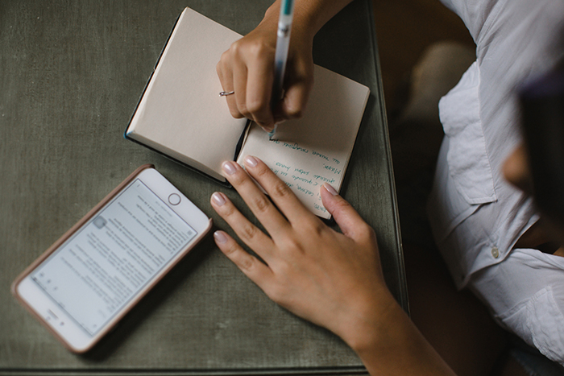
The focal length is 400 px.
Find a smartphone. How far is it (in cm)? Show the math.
Location: (111, 258)
Endpoints: (42, 321), (182, 194)
Size in the image = sqrt((182 - 42)^2 + (321 - 194)^2) = 189 px
Real size ≈ 13.5 cm
Depth = focal length * real size / size in the image = 400 * 13.5 / 189 = 28.6 cm
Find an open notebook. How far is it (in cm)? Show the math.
Location: (221, 136)
Endpoints: (147, 85), (350, 153)
Size in the image = sqrt((350 - 147)^2 + (153 - 85)^2) = 214 px
Real size ≈ 17.5 cm
Depth = focal length * real size / size in the image = 400 * 17.5 / 214 = 32.7 cm
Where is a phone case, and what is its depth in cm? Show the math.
Location: (70, 234)
Endpoints: (33, 315), (210, 218)
Size in the image = sqrt((210 - 33)^2 + (315 - 218)^2) = 202 px
Real size ≈ 14.4 cm
Depth = focal length * real size / size in the image = 400 * 14.4 / 202 = 28.5 cm
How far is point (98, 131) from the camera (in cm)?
32.2
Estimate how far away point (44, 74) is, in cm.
32.9
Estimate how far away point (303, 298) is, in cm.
29.3
